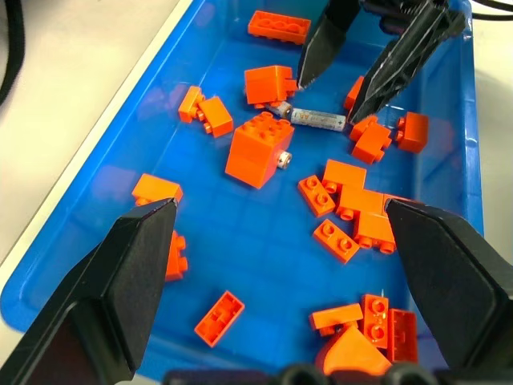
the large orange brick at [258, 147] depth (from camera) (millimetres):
203
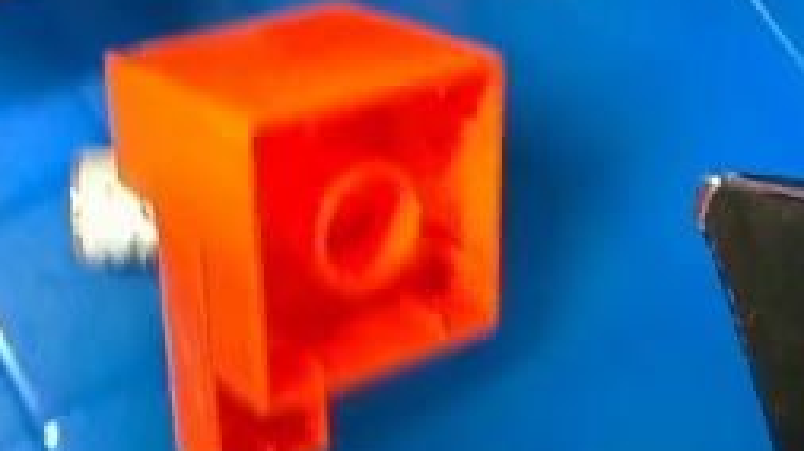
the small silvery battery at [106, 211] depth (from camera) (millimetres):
138
